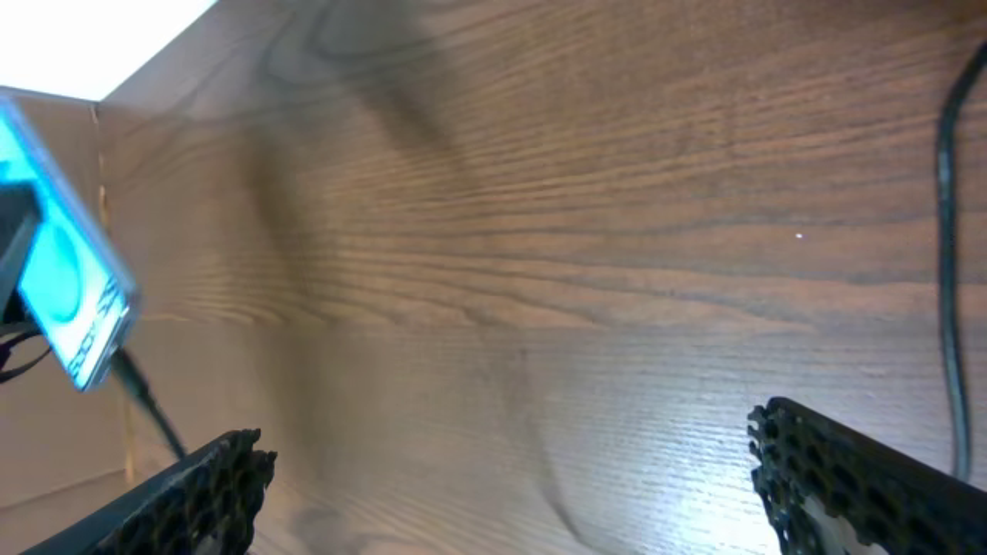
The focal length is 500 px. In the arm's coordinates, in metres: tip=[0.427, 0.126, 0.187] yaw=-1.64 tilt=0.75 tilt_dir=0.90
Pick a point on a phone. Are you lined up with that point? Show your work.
Phone: pixel (77, 285)
Where the gripper would land if lowered vertically: (728, 337)
Error right in the image ~ -0.225 m
Error up in the image ~ 0.024 m
Image right, in the arm's axes = (cos(yaw), sin(yaw)) = (cos(-1.64), sin(-1.64)) = (-0.069, -0.998)
Image up, in the arm's axes = (-sin(yaw), cos(yaw)) = (0.998, -0.069)
Move = error right * image right + error up * image up = -0.225 * (-0.069, -0.998) + 0.024 * (0.998, -0.069) = (0.039, 0.223) m
New position = tip + move = (0.427, 0.126) + (0.039, 0.223) = (0.466, 0.349) m
Distance to move = sqrt(0.039**2 + 0.223**2) = 0.226 m
Lined up (within 0.02 m)? 0.226 >= 0.02, so no
